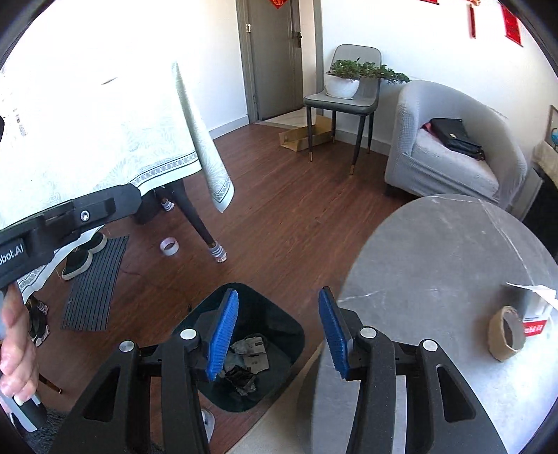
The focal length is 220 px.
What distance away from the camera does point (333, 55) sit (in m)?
1.187

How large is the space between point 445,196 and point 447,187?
0.753 meters

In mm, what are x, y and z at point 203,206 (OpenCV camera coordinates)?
(-400, -109, 1102)

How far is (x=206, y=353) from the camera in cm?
6.7

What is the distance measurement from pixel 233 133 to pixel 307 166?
103.0cm

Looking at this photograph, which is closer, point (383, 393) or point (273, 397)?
point (383, 393)

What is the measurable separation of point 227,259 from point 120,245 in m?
0.654

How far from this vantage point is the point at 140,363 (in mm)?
57

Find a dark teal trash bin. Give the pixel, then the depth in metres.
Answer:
(278,315), 0.416 metres

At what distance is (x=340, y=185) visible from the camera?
45.94 inches

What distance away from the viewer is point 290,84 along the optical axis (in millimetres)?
2188

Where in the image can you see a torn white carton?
(537,310)

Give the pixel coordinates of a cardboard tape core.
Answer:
[507,333]

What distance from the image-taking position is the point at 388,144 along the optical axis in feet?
4.530

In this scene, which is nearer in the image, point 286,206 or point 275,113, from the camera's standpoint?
point 286,206

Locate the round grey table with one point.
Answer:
(437,252)

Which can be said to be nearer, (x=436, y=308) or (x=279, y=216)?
(x=436, y=308)

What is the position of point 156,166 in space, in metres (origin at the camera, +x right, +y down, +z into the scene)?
(-0.274, -0.139, 0.419)

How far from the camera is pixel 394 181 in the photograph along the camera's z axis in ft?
3.123

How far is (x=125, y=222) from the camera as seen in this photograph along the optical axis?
107.3 centimetres

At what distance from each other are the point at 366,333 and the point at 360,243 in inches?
33.10
